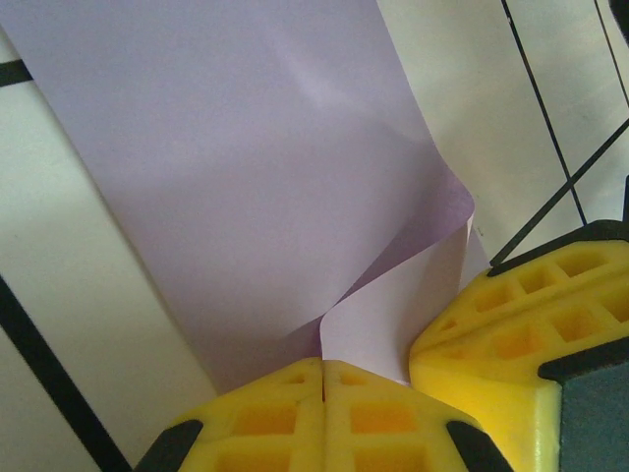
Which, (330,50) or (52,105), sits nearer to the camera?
(52,105)

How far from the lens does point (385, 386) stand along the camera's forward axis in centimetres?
7.6

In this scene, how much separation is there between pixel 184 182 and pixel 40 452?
0.181 feet

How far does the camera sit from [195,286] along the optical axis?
8.3 cm

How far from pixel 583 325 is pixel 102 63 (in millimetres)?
116

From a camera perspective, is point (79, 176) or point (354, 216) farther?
point (354, 216)

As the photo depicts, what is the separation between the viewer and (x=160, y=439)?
59mm

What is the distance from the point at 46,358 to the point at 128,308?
0.050ft

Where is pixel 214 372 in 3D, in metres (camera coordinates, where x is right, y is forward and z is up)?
(-0.021, 0.083, -0.029)

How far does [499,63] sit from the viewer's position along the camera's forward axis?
158 mm

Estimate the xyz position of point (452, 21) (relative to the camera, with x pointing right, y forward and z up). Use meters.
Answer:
(0.052, 0.143, 0.081)

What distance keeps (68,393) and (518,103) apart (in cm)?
18.2

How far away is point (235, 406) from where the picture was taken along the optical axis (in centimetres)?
6.9

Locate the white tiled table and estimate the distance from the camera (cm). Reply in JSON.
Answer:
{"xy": [59, 246], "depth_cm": 7.0}

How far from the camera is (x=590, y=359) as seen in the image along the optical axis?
74 millimetres

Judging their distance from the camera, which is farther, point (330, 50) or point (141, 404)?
point (330, 50)

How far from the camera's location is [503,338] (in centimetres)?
9.2

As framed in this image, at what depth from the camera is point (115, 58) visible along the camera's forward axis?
79 millimetres
